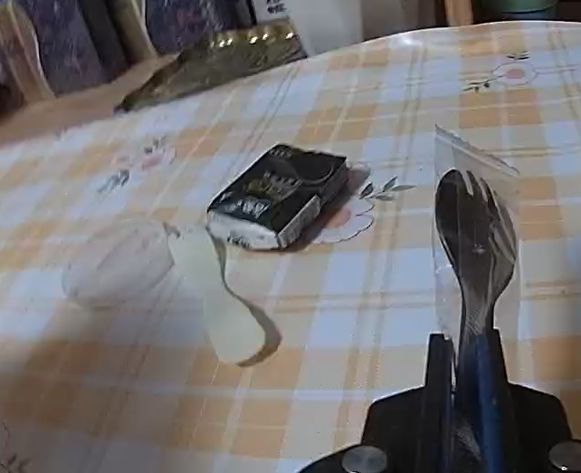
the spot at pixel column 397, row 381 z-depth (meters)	0.189
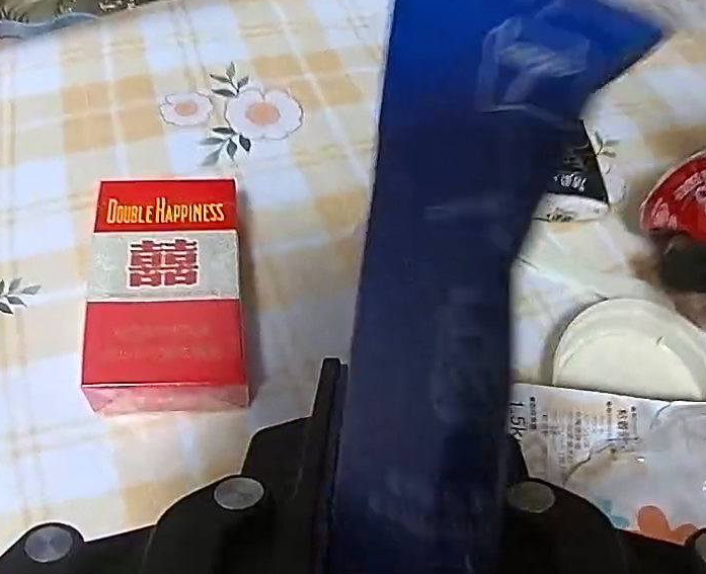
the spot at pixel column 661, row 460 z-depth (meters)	0.201
